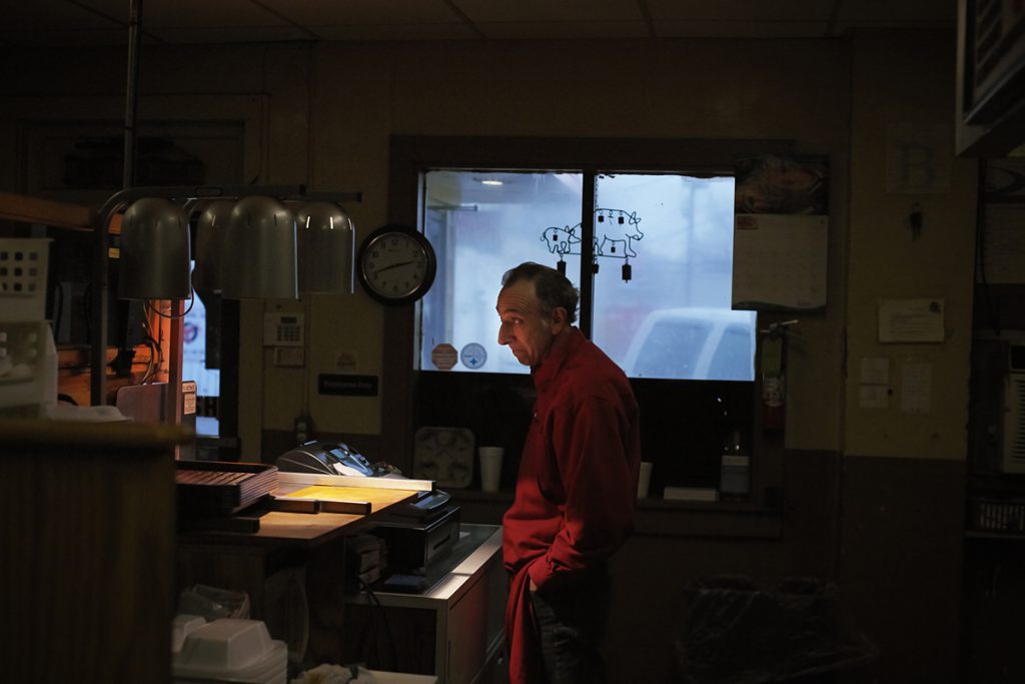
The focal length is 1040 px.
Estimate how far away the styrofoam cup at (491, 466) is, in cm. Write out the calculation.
Opposite edges: (491, 446), (491, 492)
Real span ≈ 19.8 cm
Span in pixels = 492 − 446 = 46 px
Distance = focal length × real span / span in pixels = 1040 × 19.8 / 46 = 447.7 cm
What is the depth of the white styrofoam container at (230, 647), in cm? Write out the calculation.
Opposite edges: (173, 658), (287, 658)
Real span ≈ 19.2 cm
Span in pixels = 287 − 173 = 114 px
Distance = focal length × real span / span in pixels = 1040 × 19.2 / 114 = 175.2 cm
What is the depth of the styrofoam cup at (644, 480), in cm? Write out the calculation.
Opposite edges: (646, 461), (642, 499)
Real span ≈ 15.7 cm
Span in pixels = √((646 − 642)² + (499 − 461)²) = 38 px
Distance = focal length × real span / span in pixels = 1040 × 15.7 / 38 = 429.7 cm
